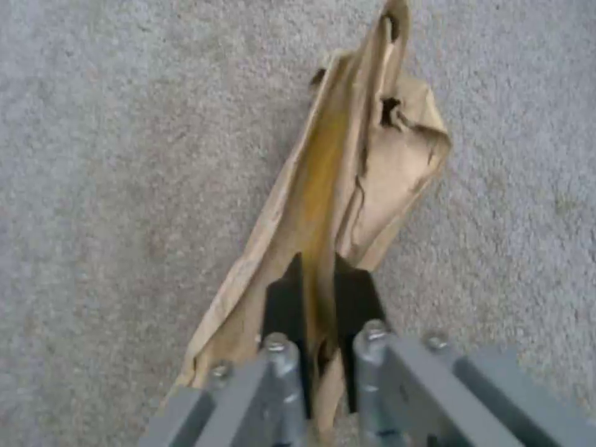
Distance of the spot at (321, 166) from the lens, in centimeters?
14.9 centimeters

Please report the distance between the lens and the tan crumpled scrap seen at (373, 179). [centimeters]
14.9 centimeters

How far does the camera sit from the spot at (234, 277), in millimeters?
144 millimeters

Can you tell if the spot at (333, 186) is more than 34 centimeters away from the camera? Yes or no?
no

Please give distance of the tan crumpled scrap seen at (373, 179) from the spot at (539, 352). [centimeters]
10.9 centimeters

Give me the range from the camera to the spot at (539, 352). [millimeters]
155 millimeters

